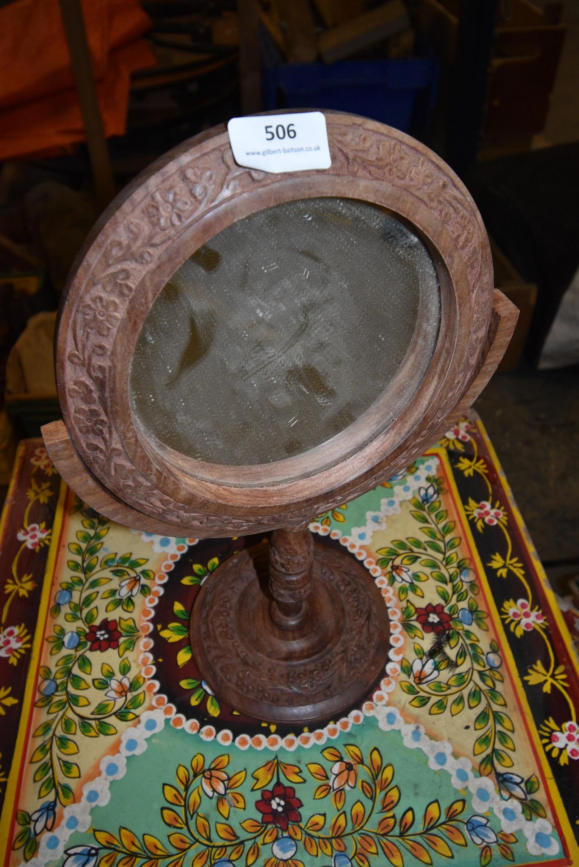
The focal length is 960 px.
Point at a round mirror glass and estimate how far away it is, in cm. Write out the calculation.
Position in the image: (286, 333)
Endpoints: (138, 419), (429, 255)
Span in the image = √((429 − 138)² + (419 − 255)²) = 334 px
True span ≈ 18.2 cm
Depth = focal length × true span / span in the image = 960 × 18.2 / 334 = 52.3 cm
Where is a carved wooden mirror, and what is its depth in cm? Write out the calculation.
Position in the image: (276, 380)
Endpoints: (233, 706), (328, 112)
Span in the image = √((328 − 233)² + (706 − 112)²) = 602 px
True span ≈ 33.1 cm
Depth = focal length × true span / span in the image = 960 × 33.1 / 602 = 52.8 cm
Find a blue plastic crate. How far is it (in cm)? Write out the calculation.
Position in the image: (355, 88)
Endpoints: (263, 85), (435, 88)
Span in the image = √((435 − 263)² + (88 − 85)²) = 172 px
True span ≈ 22.9 cm
Depth = focal length × true span / span in the image = 960 × 22.9 / 172 = 127.8 cm
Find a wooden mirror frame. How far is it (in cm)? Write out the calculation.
Position in the image: (171, 240)
Endpoints: (49, 452), (472, 206)
Span in the image = √((472 − 49)² + (452 − 206)²) = 489 px
True span ≈ 25.2 cm
Depth = focal length × true span / span in the image = 960 × 25.2 / 489 = 49.5 cm
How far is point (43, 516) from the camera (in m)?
0.797
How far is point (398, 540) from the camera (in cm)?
78.5
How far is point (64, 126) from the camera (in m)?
1.104
